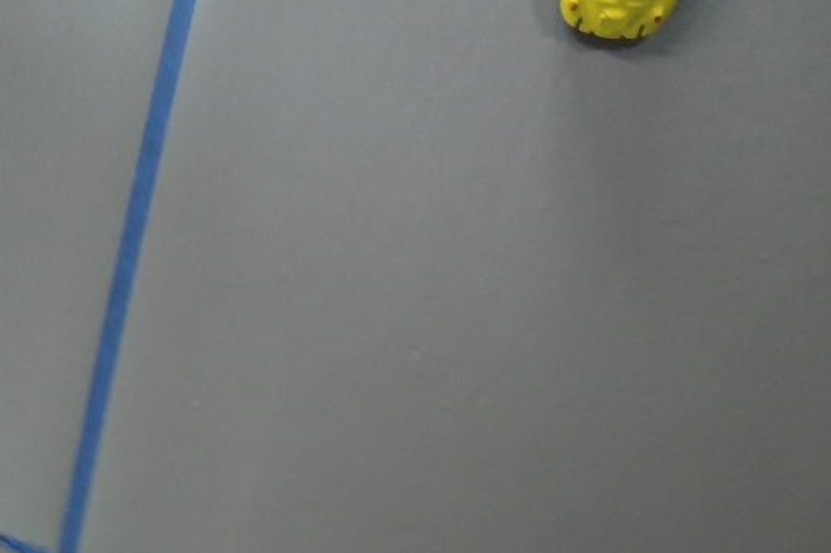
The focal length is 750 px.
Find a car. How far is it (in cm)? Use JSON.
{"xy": [612, 5], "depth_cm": 29.5}
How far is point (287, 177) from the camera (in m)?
0.327
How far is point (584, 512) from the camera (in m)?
0.328
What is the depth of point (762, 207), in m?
0.313
